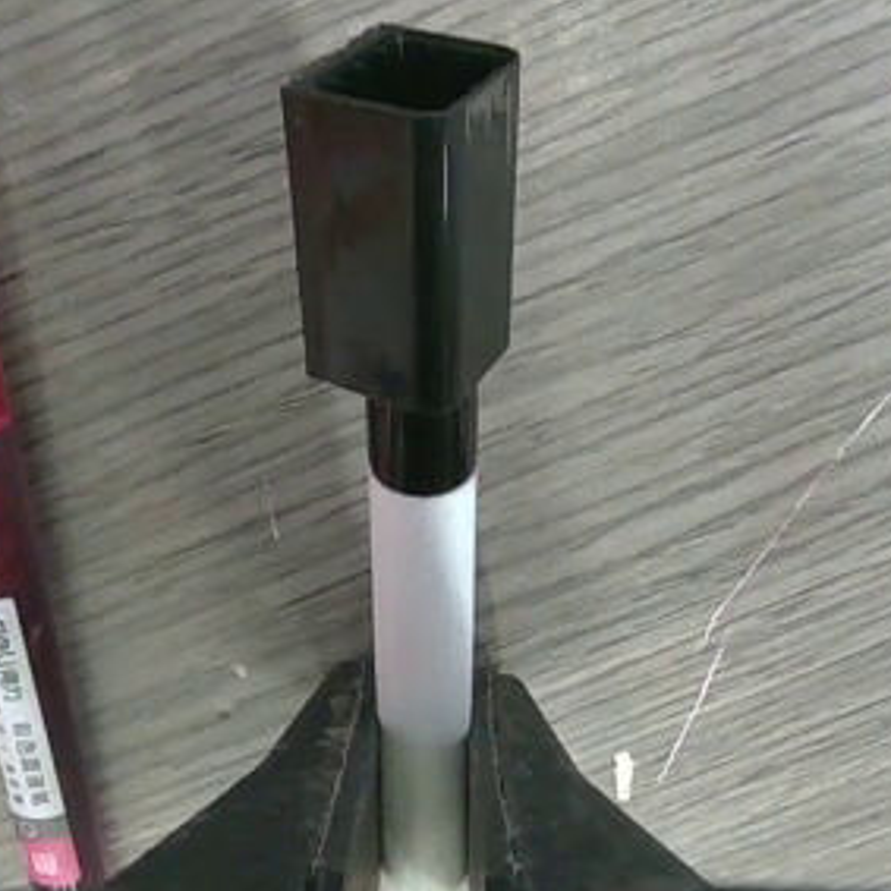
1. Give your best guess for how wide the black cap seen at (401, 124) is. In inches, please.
Approx. 0.6 in.
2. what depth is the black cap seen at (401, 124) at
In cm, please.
Approx. 7.5 cm.
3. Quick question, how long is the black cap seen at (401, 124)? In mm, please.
Approx. 26 mm.
